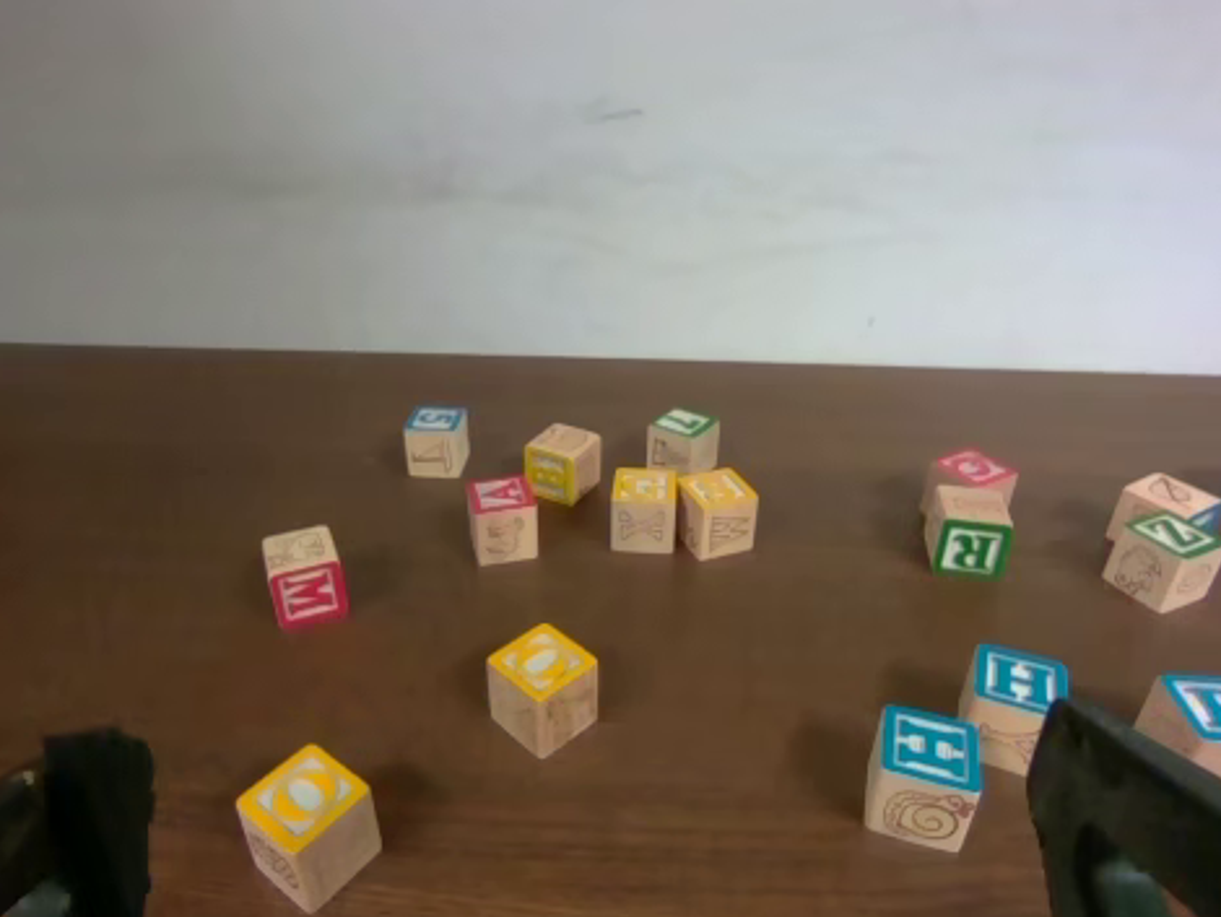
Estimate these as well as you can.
The real width of the yellow block at (307,824) is roughly 41 millimetres.
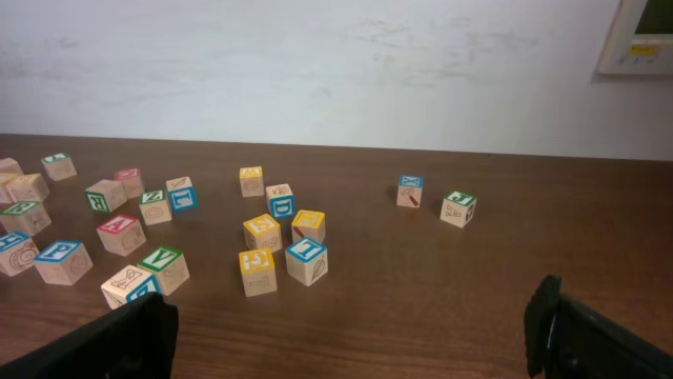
The real width of the green-topped cube at (457,208) is roughly 38 millimetres.
